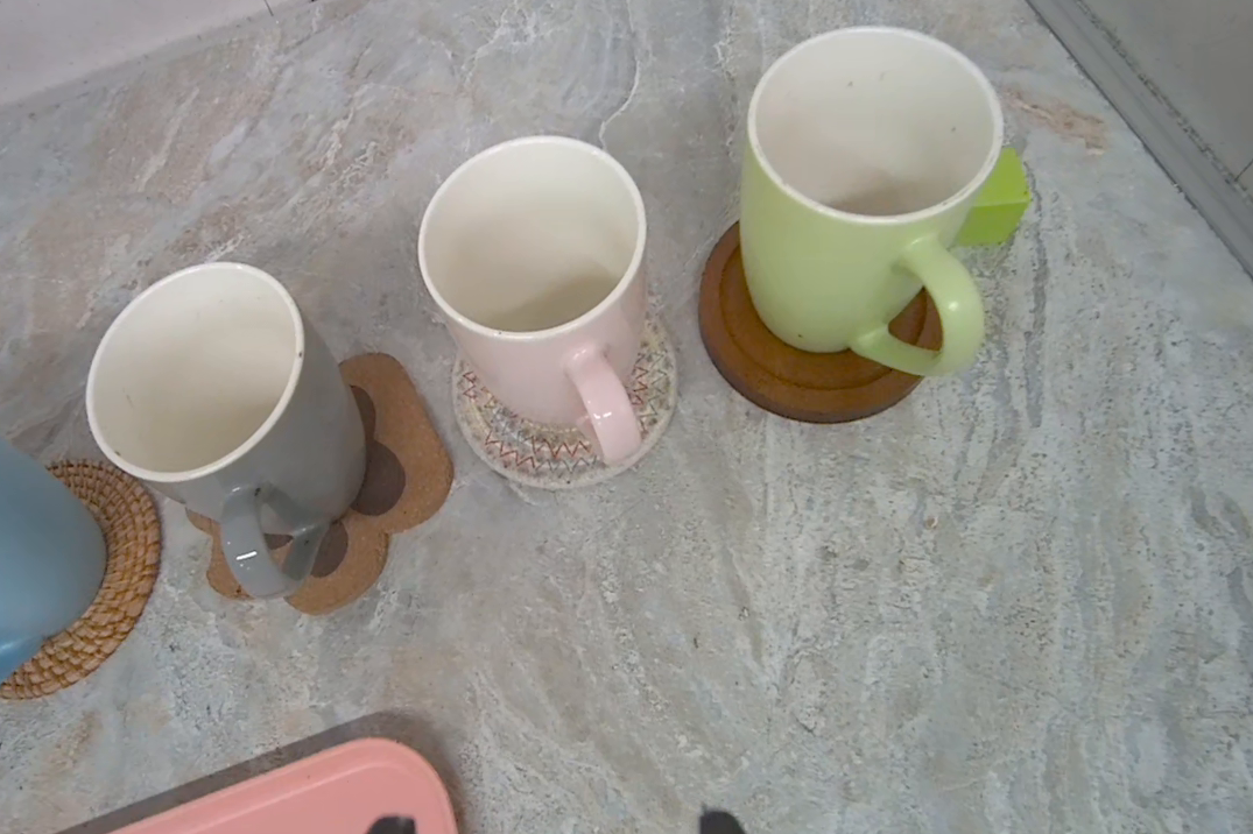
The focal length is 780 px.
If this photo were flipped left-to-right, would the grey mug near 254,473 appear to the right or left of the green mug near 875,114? right
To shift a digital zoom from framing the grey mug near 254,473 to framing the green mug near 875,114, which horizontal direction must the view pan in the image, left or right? right
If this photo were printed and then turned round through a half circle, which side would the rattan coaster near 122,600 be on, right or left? right
